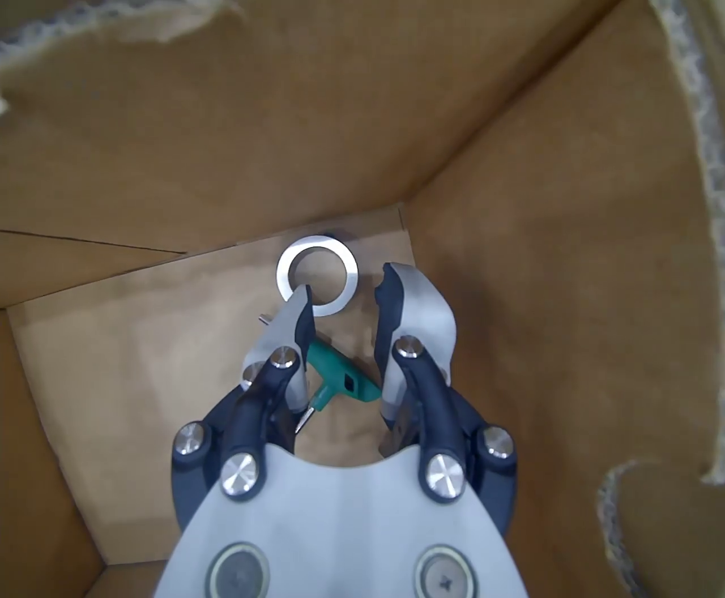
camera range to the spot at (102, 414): 181 millimeters
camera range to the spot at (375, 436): 190 millimeters
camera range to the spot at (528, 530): 113 millimeters
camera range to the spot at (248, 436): 63 millimeters
